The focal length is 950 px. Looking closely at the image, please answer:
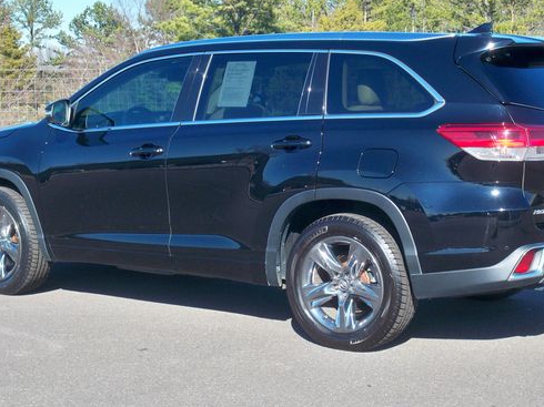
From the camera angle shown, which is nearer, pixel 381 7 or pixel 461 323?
pixel 461 323

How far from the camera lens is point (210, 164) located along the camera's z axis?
5.94 meters

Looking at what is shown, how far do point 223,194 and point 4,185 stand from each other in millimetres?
2116

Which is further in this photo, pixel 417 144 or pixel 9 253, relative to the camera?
pixel 9 253

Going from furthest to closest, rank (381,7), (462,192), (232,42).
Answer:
1. (381,7)
2. (232,42)
3. (462,192)

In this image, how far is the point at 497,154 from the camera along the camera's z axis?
5030 millimetres

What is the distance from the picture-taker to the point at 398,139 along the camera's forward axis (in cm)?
528

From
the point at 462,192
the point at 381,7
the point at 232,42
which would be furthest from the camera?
the point at 381,7

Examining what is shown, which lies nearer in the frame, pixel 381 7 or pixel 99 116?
pixel 99 116

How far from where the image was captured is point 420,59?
5.43 meters

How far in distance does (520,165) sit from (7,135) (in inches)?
151

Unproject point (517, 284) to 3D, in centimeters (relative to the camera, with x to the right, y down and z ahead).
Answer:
(134, 44, 516)

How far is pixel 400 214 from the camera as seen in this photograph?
526cm

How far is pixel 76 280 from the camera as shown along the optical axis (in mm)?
7802

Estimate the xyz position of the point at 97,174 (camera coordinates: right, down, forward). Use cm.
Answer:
(-119, -20, 646)

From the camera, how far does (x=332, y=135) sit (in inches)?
217

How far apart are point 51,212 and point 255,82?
183 cm

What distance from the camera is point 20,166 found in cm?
686

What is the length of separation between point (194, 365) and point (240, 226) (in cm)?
95

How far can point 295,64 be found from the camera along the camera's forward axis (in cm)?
591

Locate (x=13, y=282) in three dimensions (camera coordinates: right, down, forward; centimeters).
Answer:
(-190, 58, 704)

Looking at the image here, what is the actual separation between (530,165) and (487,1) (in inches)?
1081

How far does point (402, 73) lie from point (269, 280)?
4.91 feet
